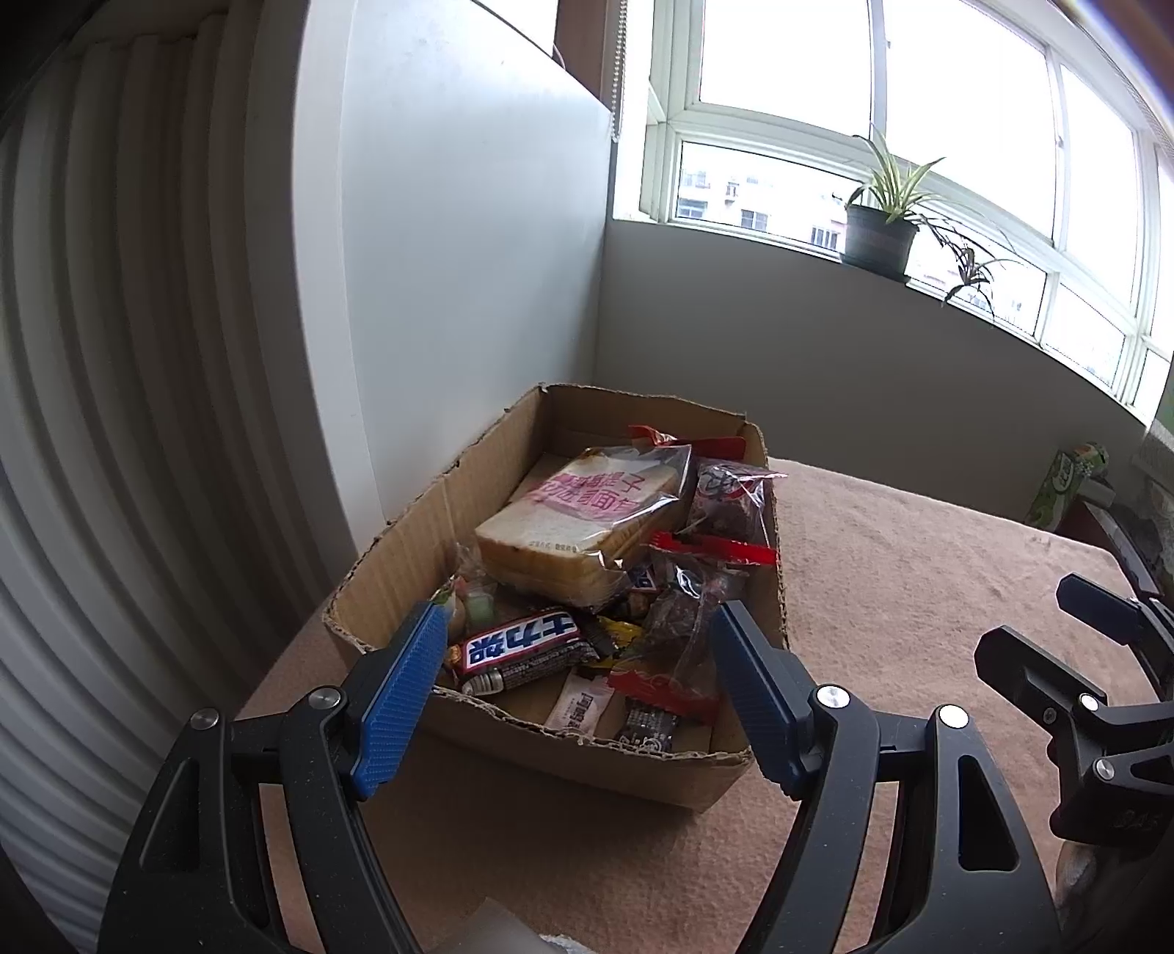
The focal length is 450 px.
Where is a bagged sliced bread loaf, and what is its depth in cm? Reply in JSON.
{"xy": [569, 541], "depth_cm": 20.7}
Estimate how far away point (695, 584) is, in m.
0.194
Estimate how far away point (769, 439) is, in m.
0.819
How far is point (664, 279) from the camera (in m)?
0.724
